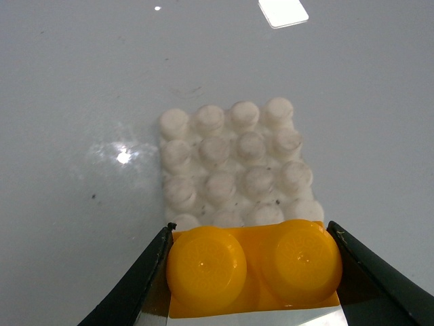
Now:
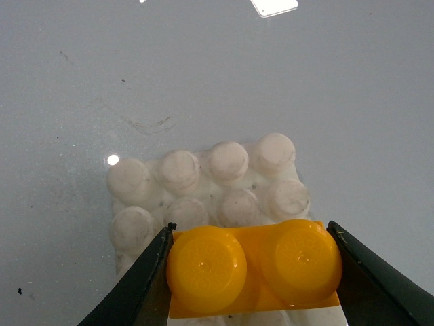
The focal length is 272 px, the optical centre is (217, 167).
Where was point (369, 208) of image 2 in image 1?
[346, 157]
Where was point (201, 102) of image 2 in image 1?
[224, 77]
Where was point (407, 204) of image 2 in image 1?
[375, 156]
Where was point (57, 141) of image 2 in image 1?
[117, 99]
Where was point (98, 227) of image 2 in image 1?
[148, 158]
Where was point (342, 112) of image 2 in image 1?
[331, 90]
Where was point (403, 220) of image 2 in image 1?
[371, 167]
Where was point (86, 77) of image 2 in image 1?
[138, 56]
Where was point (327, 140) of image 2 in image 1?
[318, 109]
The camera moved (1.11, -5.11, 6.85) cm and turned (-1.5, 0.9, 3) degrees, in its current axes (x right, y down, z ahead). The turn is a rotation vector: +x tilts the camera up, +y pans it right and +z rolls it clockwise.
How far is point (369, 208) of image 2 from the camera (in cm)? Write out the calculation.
In image 1: (346, 157)
Lens distortion: small
Corrected for the turn = (346, 157) rotated by (1.5, -0.9, -3) degrees = (340, 143)
Parallax in y = 143 - 208 = -65 px
Pixels from centre = 143 - 167 = -24 px
Depth = (focal length * move down - pixels from centre * move ahead) / parallax = (272 * (-5.11) - (-24) * 6.85) / (-65) = (-1389.92 - (-164.4)) / (-65) = -1225.52 / (-65) = 18.9 cm
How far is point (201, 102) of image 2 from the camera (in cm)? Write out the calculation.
In image 1: (224, 77)
Lens distortion: small
Corrected for the turn = (224, 77) rotated by (1.5, -0.9, -3) degrees = (215, 69)
Parallax in y = 69 - 102 = -33 px
Pixels from centre = 69 - 167 = -98 px
Depth = (focal length * move down - pixels from centre * move ahead) / parallax = (272 * (-5.11) - (-98) * 6.85) / (-33) = (-1389.92 - (-671.3)) / (-33) = -718.62 / (-33) = 21.8 cm
